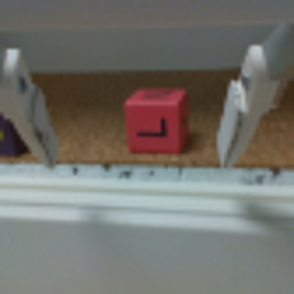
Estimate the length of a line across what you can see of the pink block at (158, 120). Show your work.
Actual size ≈ 3.8 cm
Edges: (127, 120), (187, 120)
Size in pixels = 187 − 127 = 60 px
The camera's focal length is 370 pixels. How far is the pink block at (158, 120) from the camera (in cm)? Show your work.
Distance = focal length × actual size ÷ size in pixels = 370 × 3.8 ÷ 60 = 23.4 cm
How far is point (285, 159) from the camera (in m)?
0.226
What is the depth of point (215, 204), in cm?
20.5
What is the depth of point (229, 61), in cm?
50.5
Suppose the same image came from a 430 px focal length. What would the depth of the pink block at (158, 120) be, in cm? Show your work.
Distance = focal length × actual size ÷ size in pixels = 430 × 3.8 ÷ 60 = 27.2 cm
